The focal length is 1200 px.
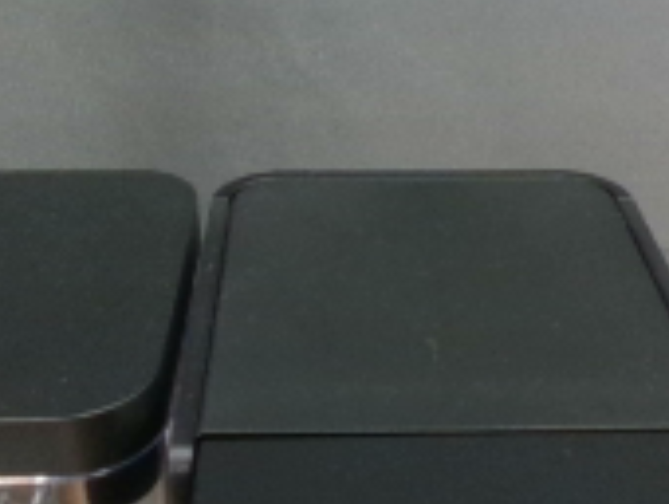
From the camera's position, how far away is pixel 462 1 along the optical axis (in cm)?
47.8

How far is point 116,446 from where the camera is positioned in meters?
0.258

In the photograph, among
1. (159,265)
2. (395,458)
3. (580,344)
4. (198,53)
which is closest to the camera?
(395,458)

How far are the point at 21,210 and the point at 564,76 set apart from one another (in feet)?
0.840

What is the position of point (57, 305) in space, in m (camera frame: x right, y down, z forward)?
(-0.065, 0.012, 0.287)

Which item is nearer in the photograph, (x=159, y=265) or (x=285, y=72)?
(x=159, y=265)

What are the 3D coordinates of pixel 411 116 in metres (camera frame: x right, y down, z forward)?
(0.031, -0.056, 0.492)

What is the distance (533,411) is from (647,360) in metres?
0.033

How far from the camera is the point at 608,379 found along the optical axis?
26.0 cm

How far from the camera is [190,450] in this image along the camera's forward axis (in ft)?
0.793

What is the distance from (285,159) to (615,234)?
7.99 inches

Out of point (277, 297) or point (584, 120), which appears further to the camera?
point (584, 120)

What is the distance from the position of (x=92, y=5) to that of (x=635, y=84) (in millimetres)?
225

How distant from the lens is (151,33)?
47.7cm

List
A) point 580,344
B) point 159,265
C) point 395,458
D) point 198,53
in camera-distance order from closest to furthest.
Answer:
point 395,458, point 580,344, point 159,265, point 198,53

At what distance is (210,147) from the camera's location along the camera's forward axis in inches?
19.39

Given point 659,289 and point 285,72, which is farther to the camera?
point 285,72

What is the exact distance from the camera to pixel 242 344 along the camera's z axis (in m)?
0.273

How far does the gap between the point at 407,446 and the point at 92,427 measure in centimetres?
6.6

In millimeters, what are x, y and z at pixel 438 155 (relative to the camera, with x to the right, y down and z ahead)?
(44, -41, 502)

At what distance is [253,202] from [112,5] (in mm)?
175

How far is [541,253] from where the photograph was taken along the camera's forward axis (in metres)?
0.308

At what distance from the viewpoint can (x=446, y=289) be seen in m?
0.294
